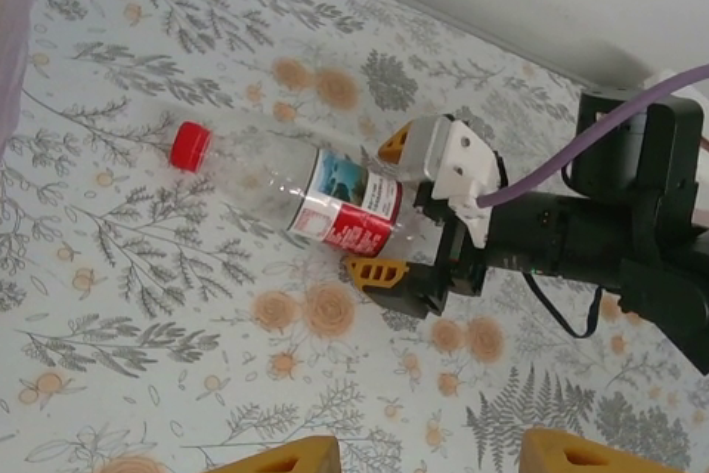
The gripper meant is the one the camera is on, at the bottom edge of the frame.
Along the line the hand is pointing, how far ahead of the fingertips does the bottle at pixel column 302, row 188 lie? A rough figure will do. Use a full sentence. Only counting the approach direction, the bottle at pixel column 302, row 188 is forward of the fingertip plane by 297 mm.
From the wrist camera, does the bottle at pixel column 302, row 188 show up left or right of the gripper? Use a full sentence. With respect to the fingers, the bottle at pixel column 302, row 188 is located on the left.
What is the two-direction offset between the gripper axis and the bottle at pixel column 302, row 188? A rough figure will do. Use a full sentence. To center the bottle at pixel column 302, row 188 on the tool axis, the gripper moves 84 mm left and 61 mm down.
